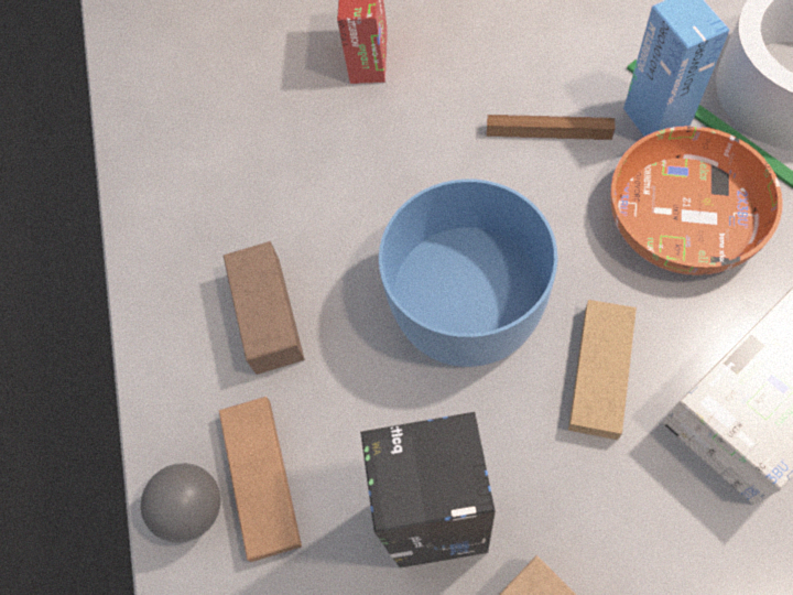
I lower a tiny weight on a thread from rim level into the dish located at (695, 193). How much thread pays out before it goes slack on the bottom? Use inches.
0.8

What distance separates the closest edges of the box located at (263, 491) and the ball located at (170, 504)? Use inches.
0.3

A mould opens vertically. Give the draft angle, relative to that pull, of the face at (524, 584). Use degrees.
90

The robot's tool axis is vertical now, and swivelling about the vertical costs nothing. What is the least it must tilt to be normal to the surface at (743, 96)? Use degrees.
90

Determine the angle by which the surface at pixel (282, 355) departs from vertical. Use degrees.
1

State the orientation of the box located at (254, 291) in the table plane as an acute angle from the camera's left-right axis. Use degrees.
74

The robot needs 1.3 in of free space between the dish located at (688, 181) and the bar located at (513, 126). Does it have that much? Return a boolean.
False

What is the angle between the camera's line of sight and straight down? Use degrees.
25

